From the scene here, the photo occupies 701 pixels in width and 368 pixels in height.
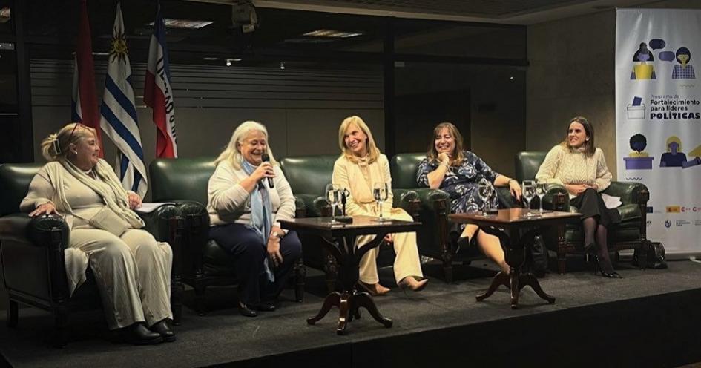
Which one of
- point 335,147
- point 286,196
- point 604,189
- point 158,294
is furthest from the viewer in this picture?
point 335,147

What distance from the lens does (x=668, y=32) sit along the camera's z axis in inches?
249

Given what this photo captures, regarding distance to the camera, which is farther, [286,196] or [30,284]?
[286,196]

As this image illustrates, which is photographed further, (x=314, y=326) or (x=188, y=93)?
(x=188, y=93)

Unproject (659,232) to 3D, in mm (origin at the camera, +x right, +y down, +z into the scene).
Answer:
(2397, 376, 6363)

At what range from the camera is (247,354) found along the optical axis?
12.1 ft

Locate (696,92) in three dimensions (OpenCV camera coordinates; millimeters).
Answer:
(2676, -708, 6344)

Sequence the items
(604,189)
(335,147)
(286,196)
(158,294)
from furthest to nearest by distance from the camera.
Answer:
(335,147), (604,189), (286,196), (158,294)

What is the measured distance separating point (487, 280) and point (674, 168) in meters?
1.89

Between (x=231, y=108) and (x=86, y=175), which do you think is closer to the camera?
(x=86, y=175)

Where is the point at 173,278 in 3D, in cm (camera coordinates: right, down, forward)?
(-93, 50, 432)

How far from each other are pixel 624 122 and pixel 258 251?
3261 millimetres

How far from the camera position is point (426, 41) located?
768 centimetres

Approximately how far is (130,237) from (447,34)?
4.52 meters

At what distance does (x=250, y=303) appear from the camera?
4.57m

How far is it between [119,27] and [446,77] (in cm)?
327

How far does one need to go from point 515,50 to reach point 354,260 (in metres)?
4.60

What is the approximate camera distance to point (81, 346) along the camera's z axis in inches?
155

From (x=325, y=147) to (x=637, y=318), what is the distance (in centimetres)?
315

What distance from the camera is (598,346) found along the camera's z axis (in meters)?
4.66

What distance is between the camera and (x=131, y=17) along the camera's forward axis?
20.2 feet

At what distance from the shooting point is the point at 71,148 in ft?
13.9

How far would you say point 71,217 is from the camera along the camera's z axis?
4.16 m
